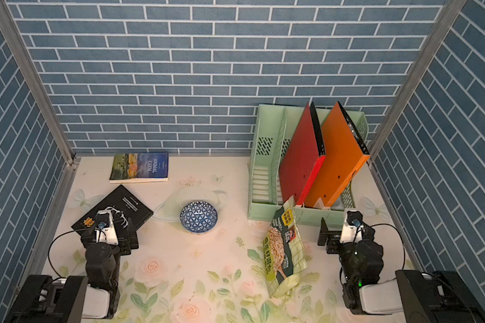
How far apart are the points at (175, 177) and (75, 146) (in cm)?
42.8
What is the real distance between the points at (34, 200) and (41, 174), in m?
0.093
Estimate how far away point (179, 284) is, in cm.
90.2
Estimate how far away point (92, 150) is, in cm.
125.8
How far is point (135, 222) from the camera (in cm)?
102.2
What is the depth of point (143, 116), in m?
1.132
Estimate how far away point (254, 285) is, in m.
0.902
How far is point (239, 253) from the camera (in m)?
0.971
